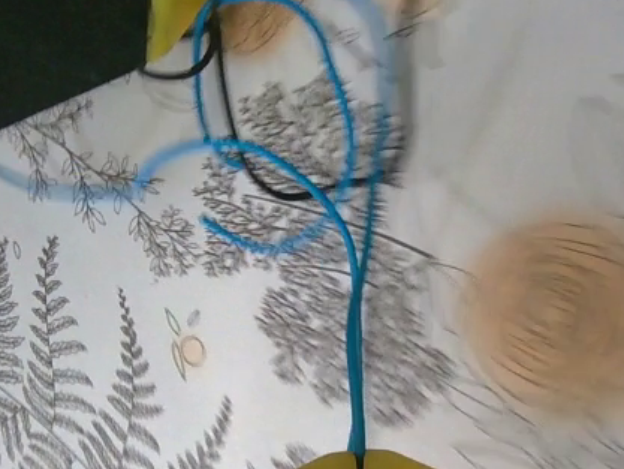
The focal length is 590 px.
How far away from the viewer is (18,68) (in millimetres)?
103

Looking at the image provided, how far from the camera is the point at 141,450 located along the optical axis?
160 millimetres

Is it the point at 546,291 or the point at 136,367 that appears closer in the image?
the point at 546,291

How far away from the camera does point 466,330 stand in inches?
4.91

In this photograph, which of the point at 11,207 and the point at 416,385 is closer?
the point at 416,385

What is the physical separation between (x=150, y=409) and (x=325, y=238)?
69 mm

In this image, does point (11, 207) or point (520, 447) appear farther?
point (11, 207)

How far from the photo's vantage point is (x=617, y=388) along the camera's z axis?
0.367ft

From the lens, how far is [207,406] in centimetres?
15.2

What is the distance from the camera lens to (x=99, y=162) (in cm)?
16.8

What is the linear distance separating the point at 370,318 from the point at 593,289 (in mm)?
48

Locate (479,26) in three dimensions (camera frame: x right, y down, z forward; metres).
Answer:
(0.036, -0.045, 0.125)

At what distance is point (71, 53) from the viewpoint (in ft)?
0.354

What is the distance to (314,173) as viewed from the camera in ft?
0.460

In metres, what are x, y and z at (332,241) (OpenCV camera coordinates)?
(0.005, 0.002, 0.138)

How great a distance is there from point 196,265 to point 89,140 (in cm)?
5.0

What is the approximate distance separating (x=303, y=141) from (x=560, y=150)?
0.059 metres

